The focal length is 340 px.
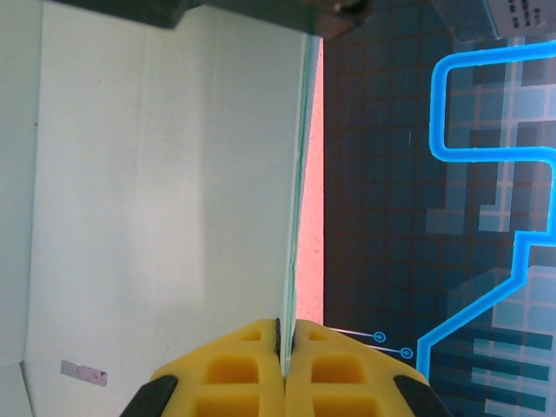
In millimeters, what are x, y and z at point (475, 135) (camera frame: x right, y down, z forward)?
(246, -96, 422)

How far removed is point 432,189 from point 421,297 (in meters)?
0.15

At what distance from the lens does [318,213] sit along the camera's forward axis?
48.2 centimetres

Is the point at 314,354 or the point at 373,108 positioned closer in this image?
the point at 314,354

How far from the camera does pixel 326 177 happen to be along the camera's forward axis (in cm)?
50.0

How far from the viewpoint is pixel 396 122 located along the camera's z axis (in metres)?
0.45

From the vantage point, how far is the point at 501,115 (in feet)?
1.34

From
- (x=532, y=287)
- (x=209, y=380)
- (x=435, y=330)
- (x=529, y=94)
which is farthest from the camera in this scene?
(x=435, y=330)

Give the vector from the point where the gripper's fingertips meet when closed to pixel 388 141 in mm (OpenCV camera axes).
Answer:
(147, -131, 368)

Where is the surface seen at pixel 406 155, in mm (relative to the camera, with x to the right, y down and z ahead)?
(170, -75, 456)

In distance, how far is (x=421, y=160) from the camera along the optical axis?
1.475ft

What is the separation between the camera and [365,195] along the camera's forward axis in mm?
483

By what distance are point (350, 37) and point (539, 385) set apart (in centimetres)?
52.0

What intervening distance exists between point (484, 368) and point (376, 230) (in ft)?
0.77

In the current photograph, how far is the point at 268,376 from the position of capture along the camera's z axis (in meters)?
0.06

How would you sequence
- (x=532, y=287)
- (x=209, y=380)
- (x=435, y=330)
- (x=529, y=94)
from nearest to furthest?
(x=209, y=380) < (x=529, y=94) < (x=532, y=287) < (x=435, y=330)

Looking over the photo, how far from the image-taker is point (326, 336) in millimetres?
79

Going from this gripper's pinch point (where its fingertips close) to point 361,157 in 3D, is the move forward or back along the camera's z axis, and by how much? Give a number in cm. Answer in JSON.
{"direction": "forward", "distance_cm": 38.5}

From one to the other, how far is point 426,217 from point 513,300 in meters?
0.15

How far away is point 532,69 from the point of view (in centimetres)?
39.1

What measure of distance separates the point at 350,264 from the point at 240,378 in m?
0.45

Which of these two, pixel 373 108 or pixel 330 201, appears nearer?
pixel 373 108

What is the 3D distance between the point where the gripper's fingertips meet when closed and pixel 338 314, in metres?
0.46

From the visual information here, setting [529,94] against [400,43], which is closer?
[529,94]

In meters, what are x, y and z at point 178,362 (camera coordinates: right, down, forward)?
(-0.020, 0.030, 0.068)

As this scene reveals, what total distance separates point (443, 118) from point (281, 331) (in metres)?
0.44

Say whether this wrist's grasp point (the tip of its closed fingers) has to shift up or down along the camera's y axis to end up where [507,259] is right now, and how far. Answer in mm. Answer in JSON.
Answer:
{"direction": "down", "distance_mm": 26}
